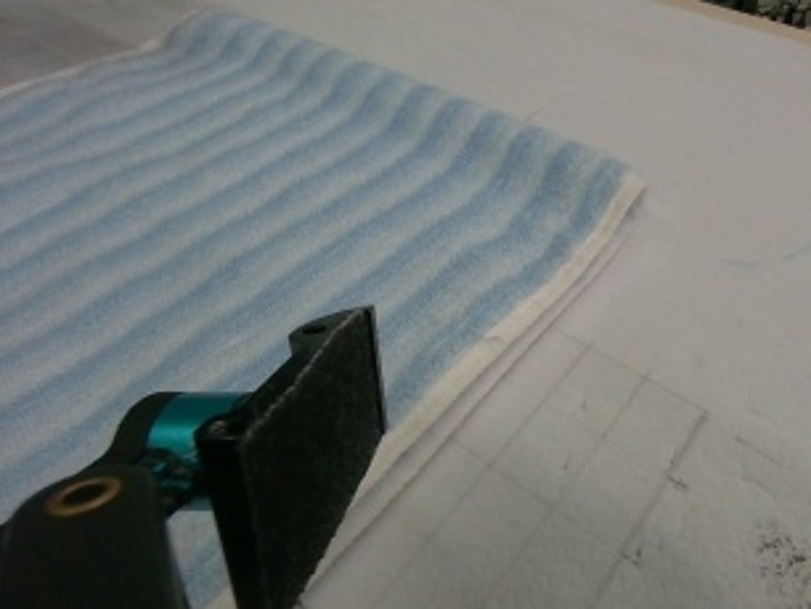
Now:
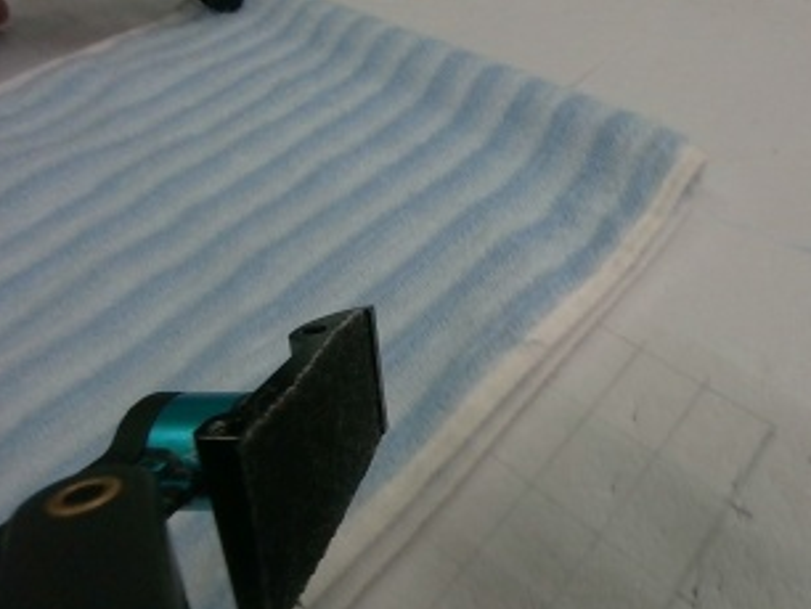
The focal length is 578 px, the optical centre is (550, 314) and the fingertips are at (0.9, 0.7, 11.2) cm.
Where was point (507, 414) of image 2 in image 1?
[469, 402]
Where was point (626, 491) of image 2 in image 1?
[577, 468]
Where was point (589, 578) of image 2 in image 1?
[544, 544]
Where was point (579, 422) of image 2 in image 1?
[533, 410]
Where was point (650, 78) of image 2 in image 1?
[597, 115]
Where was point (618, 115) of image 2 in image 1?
[569, 145]
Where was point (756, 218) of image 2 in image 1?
[690, 236]
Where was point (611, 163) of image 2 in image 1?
[562, 187]
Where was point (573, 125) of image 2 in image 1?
[529, 154]
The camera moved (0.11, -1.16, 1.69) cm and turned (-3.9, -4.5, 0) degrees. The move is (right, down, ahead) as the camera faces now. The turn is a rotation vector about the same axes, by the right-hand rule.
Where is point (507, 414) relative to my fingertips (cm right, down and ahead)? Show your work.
Same point in image 1: (469, 402)
Lens distortion: small
Without the rotation = (469, 402) rotated by (3.9, 4.5, 0) degrees = (515, 362)
Shift in y = 362 - 414 = -52 px
Pixels from centre = 362 - 314 = 48 px
Depth = (focal length * move down - pixels from centre * move ahead) / shift = (578 * (-1.16) - 48 * 1.69) / (-52) = (-670.48 - 81.12) / (-52) = -751.6 / (-52) = 14.5 cm
Right of the camera = (x - centre x) * depth / focal length = (507 - 550) * 14.5 / 578 = -1.1 cm
Down from the camera = (y - centre y) * depth / focal length = (414 - 314) * 14.5 / 578 = 2.5 cm
Offset = (right, down, depth) - fingertips = (-1.1, 2.5, 14.5) - (0.9, 0.7, 11.2) = (-2.0, 1.8, 3.3) cm
Between the fingers? no
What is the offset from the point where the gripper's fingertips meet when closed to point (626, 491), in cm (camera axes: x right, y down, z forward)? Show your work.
Same point in image 1: (577, 468)
Lens distortion: small
Without the rotation = (577, 468) rotated by (3.9, 4.5, 0) degrees = (622, 427)
Shift in y = 427 - 491 = -64 px
Pixels from centre = 427 - 314 = 113 px
Depth = (focal length * move down - pixels from centre * move ahead) / shift = (578 * (-1.16) - 113 * 1.69) / (-64) = (-670.48 - 190.97) / (-64) = -861.45 / (-64) = 13.5 cm
Right of the camera = (x - centre x) * depth / focal length = (626 - 550) * 13.5 / 578 = 1.8 cm
Down from the camera = (y - centre y) * depth / focal length = (491 - 314) * 13.5 / 578 = 4.1 cm
Offset = (right, down, depth) - fingertips = (1.8, 4.1, 13.5) - (0.9, 0.7, 11.2) = (0.9, 3.4, 2.3) cm
Between the fingers? no
